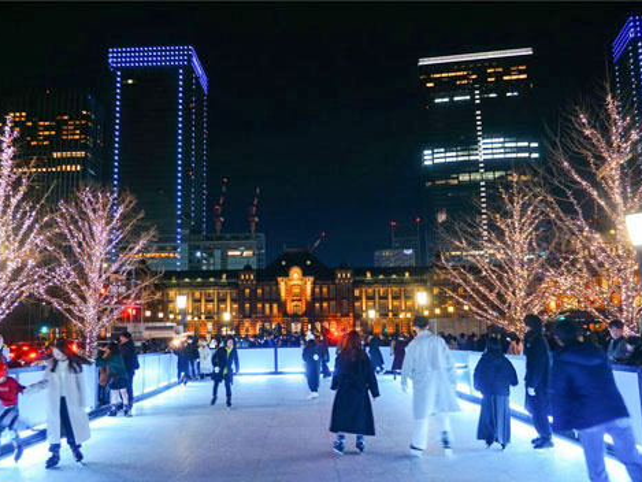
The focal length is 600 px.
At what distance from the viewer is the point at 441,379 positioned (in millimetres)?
8120

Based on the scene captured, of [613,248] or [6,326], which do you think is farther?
[6,326]

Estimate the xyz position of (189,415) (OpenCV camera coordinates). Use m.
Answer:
(-2.69, 3.56, 12.08)

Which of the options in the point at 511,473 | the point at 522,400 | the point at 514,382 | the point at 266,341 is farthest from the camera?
the point at 266,341

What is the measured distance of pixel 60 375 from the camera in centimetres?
773

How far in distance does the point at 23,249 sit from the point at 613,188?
19180 millimetres

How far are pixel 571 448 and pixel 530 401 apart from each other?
78 cm

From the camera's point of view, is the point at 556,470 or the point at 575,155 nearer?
the point at 556,470

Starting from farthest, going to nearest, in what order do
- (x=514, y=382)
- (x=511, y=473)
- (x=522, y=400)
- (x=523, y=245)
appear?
(x=523, y=245)
(x=522, y=400)
(x=514, y=382)
(x=511, y=473)

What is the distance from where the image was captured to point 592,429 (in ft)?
16.1

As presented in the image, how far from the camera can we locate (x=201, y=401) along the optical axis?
1472 centimetres

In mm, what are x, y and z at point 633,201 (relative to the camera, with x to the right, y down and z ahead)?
(8874, -1114, 17359)

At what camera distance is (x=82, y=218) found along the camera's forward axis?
32.2 meters

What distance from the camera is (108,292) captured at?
31.3 metres

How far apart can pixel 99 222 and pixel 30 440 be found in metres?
18.5

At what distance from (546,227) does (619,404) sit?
1255 inches

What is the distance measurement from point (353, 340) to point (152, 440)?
3.64 meters

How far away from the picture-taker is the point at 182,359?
20.2 metres

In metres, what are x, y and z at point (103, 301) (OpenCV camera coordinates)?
(-11.82, 3.30, 31.92)

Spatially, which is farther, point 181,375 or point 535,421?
point 181,375

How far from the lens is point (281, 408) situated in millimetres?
13249

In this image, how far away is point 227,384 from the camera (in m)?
13.0

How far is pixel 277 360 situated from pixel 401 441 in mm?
17756
